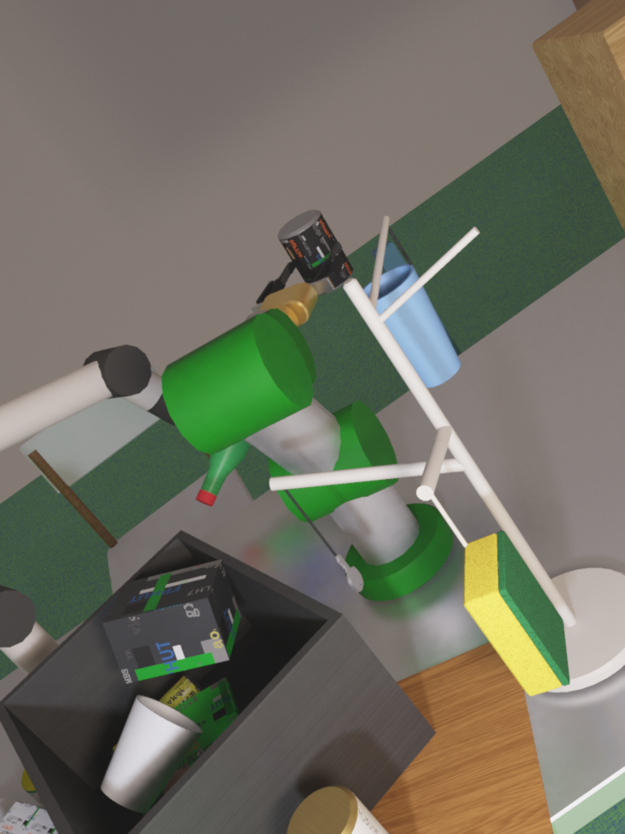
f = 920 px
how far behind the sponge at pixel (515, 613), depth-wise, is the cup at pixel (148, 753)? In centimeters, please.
24.8

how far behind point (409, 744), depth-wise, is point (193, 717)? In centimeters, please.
14.5

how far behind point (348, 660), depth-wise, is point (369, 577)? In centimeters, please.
26.9

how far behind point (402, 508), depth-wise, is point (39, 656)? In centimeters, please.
17.3

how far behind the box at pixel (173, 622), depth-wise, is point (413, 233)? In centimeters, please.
401.7

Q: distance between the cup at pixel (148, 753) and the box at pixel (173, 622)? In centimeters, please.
13.0

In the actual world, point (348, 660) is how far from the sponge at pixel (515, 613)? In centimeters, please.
21.8

